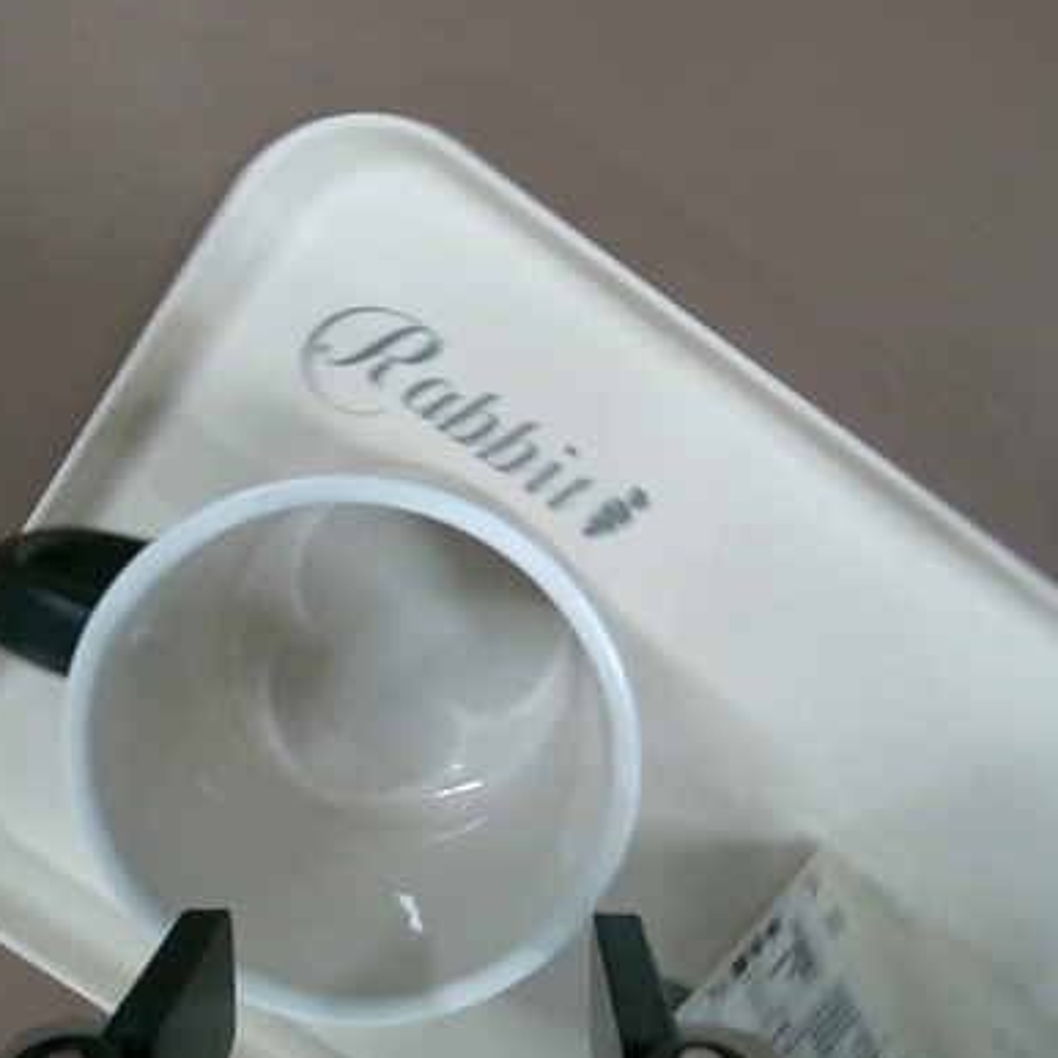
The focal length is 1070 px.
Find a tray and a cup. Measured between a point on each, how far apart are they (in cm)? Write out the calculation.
Tray: at (870, 686), depth ≈ 25.7 cm
Cup: at (352, 711), depth ≈ 25.8 cm
Difference across the image ≈ 12.6 cm
Depth difference = 25.8 - 25.7 = 0.1 cm
Distance = sqrt(difference across the image^2 + depth difference^2) = sqrt(12.6^2 + 0.1^2) = 12.6 cm
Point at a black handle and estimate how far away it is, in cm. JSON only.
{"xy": [47, 576], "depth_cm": 19.6}
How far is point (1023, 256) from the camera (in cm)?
24.0
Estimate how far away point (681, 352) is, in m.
0.244
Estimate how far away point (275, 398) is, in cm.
24.9
